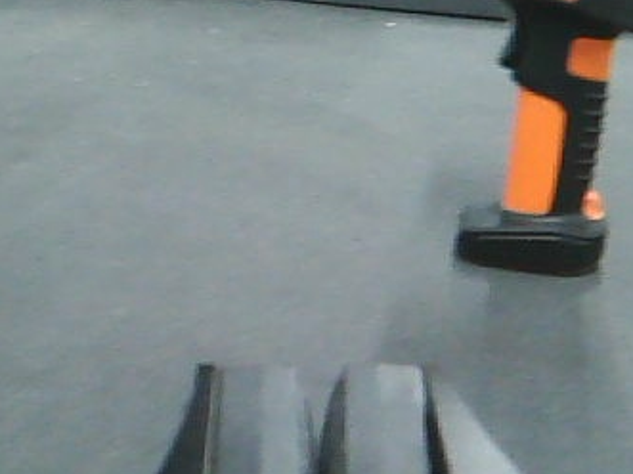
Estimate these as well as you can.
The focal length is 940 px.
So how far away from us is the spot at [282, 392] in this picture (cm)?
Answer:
10.7 cm
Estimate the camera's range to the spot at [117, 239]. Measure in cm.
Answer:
51.6 cm
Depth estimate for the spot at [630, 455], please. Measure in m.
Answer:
0.368 m
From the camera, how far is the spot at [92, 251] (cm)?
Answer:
50.3 cm
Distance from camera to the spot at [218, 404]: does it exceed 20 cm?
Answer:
No
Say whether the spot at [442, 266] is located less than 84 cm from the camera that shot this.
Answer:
Yes
